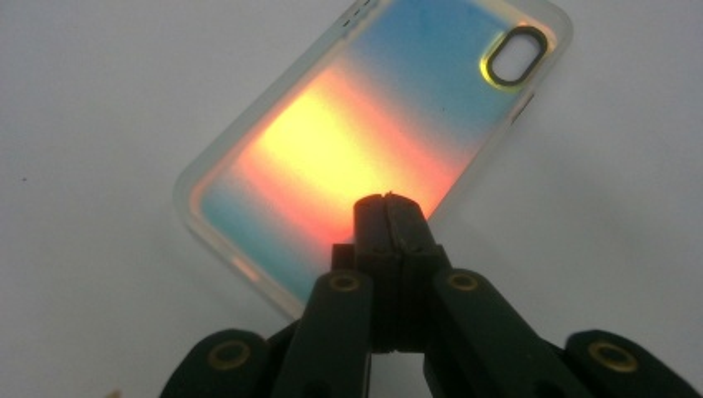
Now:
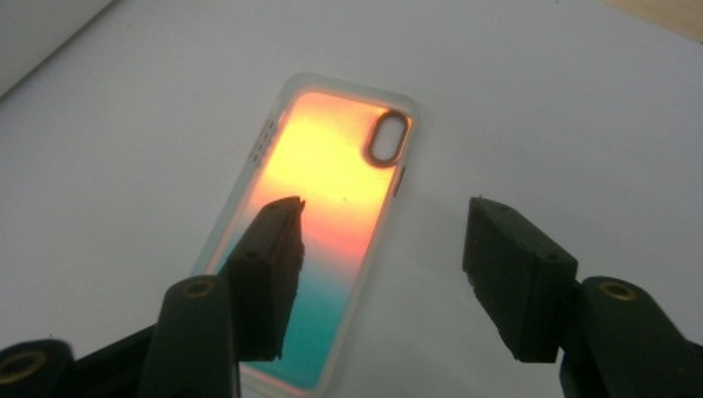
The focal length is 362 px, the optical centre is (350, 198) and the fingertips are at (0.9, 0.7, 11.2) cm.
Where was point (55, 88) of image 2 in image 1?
out of view
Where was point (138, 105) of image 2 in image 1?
out of view
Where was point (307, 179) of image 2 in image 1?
[405, 74]
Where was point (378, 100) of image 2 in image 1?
[516, 8]
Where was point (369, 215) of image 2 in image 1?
[474, 134]
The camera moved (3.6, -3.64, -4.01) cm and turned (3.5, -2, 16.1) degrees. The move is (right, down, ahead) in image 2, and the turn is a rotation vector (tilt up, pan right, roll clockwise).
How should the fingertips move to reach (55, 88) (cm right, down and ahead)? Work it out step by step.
Same point in image 1: out of view, so can't triangulate
Depth ≈ 21.9 cm
Right of the camera ≈ -18.1 cm
Down from the camera ≈ -6.7 cm
From the fingertips = (right, down, depth) − fingertips = (-18.1, -6.7, 21.9) − (0.9, 0.7, 11.2) = (-19.0, -7.4, 10.7) cm
Would closing now pinch that exact spot? no
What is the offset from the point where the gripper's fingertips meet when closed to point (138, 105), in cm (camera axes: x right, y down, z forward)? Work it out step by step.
Same point in image 1: out of view, so can't triangulate
Depth ≈ 21.1 cm
Right of the camera ≈ -12.5 cm
Down from the camera ≈ -5.5 cm
From the fingertips = (right, down, depth) − fingertips = (-12.5, -5.5, 21.1) − (0.9, 0.7, 11.2) = (-13.4, -6.2, 9.9) cm
Would closing now pinch that exact spot? no
